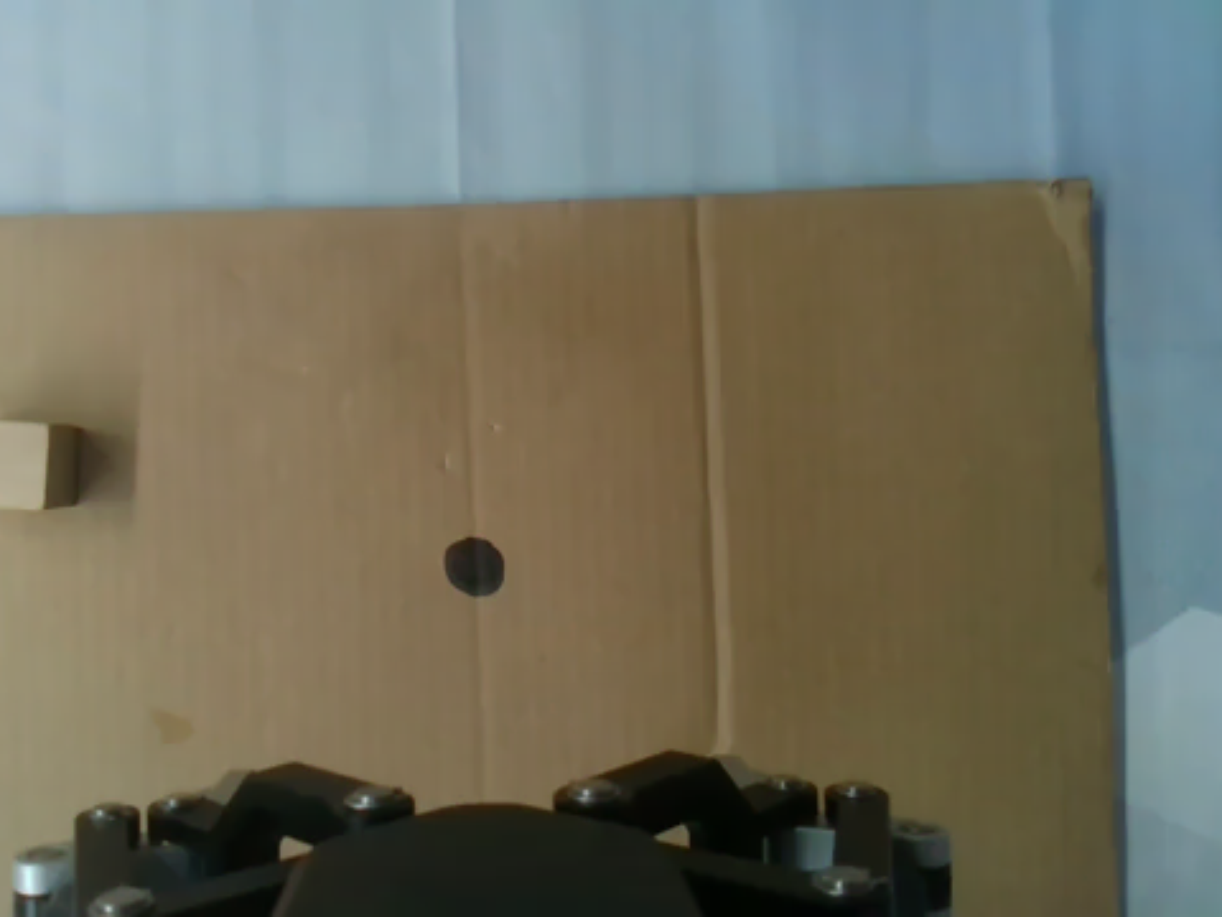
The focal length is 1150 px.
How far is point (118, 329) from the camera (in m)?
0.413
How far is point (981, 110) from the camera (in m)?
0.423
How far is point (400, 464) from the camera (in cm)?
41.4
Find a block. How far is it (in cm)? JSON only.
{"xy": [19, 457], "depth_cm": 38.1}
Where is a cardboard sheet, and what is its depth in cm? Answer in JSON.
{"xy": [737, 398], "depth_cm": 41.5}
